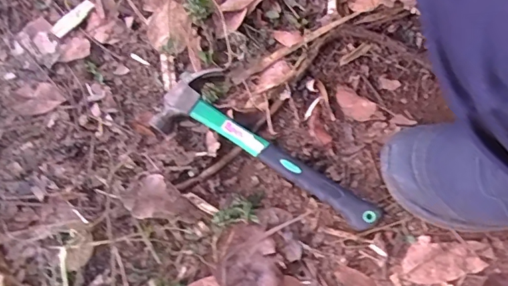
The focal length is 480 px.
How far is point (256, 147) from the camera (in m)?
0.51
